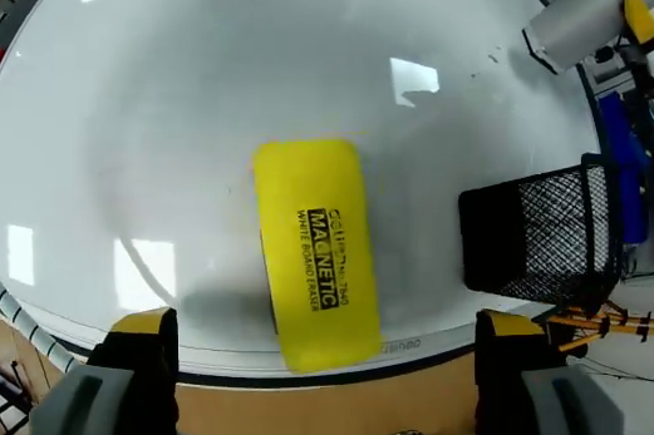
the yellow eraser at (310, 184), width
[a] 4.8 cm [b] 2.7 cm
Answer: [a]
